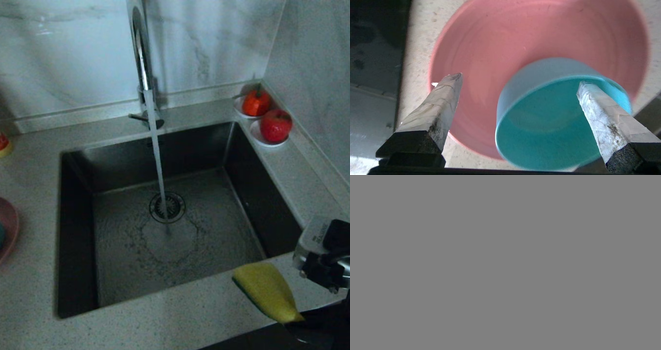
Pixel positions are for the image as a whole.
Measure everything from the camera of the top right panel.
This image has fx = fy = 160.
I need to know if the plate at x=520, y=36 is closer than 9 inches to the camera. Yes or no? Yes.
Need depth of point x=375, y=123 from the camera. From the viewpoint of this photo, point x=375, y=123 is 6.9 inches away.
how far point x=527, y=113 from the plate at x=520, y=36 Straight-line distance, point x=527, y=113 to the plate at x=520, y=36: 3.3 inches.
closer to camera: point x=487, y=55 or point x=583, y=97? Of the two, point x=487, y=55 and point x=583, y=97, the one nearest the camera is point x=583, y=97.
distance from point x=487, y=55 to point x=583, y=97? Point x=583, y=97 lies at a distance from point x=487, y=55 of about 3.5 inches.
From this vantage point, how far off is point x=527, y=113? Point x=527, y=113 appears at a camera distance of 7.1 inches.
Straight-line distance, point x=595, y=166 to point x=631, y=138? distance from point x=595, y=166 to point x=631, y=138 is roughly 9.7 inches
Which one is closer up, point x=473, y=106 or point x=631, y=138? Out of point x=473, y=106 and point x=631, y=138, closest to the camera is point x=631, y=138.
